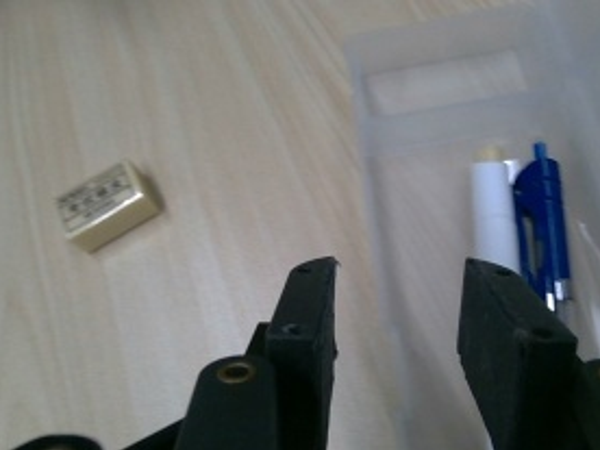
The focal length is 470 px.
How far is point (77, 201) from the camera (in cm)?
17.6
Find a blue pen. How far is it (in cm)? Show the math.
Position in the image: (535, 190)
Opposite edges: (519, 231), (564, 226)
Size in the image = √((564 − 519)² + (231 − 226)²) = 45 px
Actual size ≈ 1.4 cm
Distance from the camera = focal length × actual size ÷ size in the image = 470 × 1.4 ÷ 45 = 14.6 cm
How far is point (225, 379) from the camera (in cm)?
6.7
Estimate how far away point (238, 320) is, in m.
0.161
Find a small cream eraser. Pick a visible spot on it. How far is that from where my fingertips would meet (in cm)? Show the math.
Where the fingertips would meet: at (388, 288), depth ≈ 11.2 cm
Small cream eraser: at (114, 201), depth ≈ 17.4 cm
Ahead = object depth − fingertip depth = 17.4 − 11.2 = 6.2 cm
Right of the fingertips ≈ -9.6 cm
Down from the fingertips ≈ -2.8 cm
Distance = √(ahead² + right² + down²) = √(6.2² + (-9.6)² + (-2.8)²) = 11.8 cm
